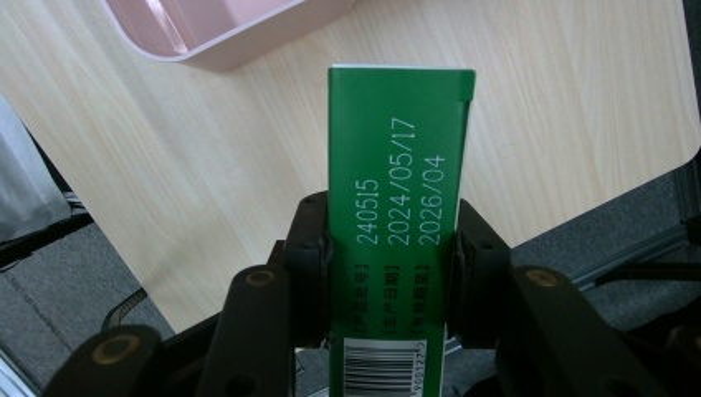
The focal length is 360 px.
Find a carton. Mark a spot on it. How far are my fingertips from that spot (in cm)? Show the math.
Where the fingertips would meet: at (378, 219), depth ≈ 11.2 cm
Carton: at (399, 224), depth ≈ 7.9 cm
Forward = object depth - fingertip depth = 7.9 - 11.2 = -3.3 cm
Right of the fingertips ≈ 0.2 cm
Down from the fingertips ≈ -0.1 cm
Total distance = sqrt(forward^2 + right^2 + down^2) = sqrt((-3.3)^2 + 0.2^2 + (-0.1)^2) = 3.3 cm
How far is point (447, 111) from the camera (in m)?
0.072
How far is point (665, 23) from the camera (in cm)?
35.4
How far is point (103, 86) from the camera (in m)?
0.306
